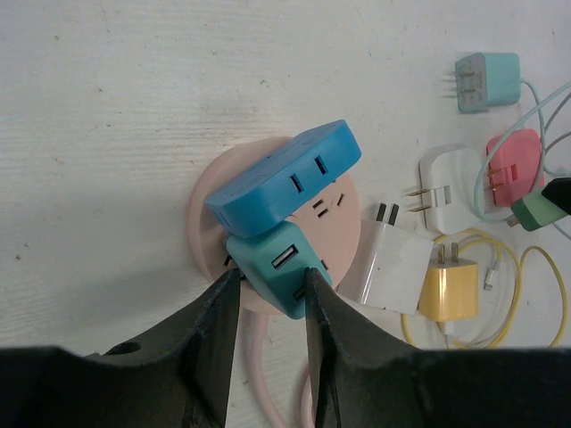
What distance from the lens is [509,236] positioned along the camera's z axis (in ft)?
1.09

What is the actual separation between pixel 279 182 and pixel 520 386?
0.10 meters

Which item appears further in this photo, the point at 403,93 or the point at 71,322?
the point at 403,93

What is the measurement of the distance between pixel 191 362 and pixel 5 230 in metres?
0.15

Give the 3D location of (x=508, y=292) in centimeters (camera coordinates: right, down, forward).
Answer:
(21.4, 7.4, 34.0)

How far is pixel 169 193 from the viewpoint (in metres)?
0.19

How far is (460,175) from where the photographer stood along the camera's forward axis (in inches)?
10.74

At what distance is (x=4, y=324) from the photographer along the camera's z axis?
6.40 inches

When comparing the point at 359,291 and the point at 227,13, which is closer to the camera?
the point at 227,13

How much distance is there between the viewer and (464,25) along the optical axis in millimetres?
280

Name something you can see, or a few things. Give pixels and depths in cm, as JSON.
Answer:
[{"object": "pink socket", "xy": [201, 223], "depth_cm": 17.1}, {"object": "teal plug", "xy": [277, 263], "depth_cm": 14.0}]

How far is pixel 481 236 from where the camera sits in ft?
1.02

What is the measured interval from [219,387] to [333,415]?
0.05 meters

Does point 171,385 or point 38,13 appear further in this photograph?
point 38,13

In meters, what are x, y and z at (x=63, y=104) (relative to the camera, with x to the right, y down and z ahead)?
(-0.110, -0.054, 0.165)

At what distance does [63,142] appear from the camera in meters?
0.17

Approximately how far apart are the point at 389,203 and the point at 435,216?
3.9 cm

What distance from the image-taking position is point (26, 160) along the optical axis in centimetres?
16.1
